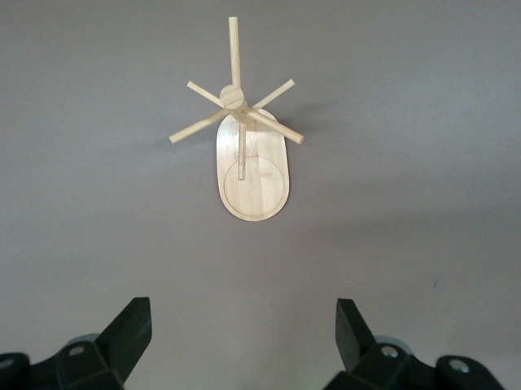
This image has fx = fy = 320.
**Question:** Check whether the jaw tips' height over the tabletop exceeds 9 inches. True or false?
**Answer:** true

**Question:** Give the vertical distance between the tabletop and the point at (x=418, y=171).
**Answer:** 0.0 inches

